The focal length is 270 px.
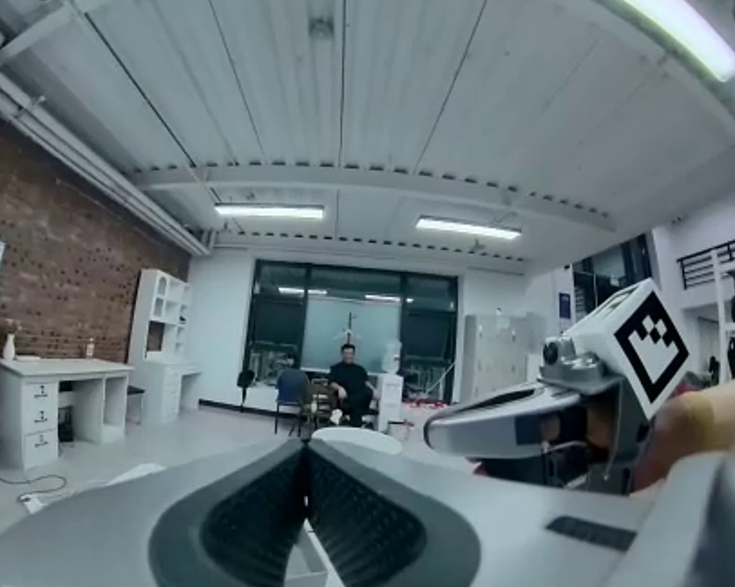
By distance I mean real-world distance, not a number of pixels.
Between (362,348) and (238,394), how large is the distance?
212.0 cm

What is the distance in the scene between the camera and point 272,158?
238.1 centimetres

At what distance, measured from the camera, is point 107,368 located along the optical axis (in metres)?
1.70

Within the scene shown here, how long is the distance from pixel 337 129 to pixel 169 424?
11.797 feet

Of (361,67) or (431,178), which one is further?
(431,178)

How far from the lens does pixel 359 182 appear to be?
2.54 metres

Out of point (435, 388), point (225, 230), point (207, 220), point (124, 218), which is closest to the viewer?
point (124, 218)

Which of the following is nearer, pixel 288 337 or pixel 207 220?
pixel 207 220

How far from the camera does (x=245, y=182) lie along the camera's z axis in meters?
2.39

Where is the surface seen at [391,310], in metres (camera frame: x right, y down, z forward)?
(0.412, 0.285, 4.642)

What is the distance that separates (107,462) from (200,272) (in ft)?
10.72

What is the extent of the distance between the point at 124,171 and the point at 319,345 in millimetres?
3677

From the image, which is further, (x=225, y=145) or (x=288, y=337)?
(x=288, y=337)

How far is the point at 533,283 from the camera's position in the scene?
480.6 cm

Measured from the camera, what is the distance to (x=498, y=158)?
2363 millimetres

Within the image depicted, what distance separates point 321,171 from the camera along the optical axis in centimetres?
251.0

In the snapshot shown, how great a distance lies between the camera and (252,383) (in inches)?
154.10

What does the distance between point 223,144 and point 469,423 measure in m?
2.77

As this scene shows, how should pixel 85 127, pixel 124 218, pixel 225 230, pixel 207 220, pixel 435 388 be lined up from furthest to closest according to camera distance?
pixel 435 388
pixel 225 230
pixel 207 220
pixel 124 218
pixel 85 127

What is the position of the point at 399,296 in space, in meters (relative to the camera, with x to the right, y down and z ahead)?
(0.537, 0.044, 4.711)

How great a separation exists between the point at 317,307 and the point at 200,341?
200.8 centimetres

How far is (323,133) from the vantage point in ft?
6.94

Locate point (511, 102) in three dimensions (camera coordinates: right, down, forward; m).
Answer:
(1.094, -1.351, 1.742)
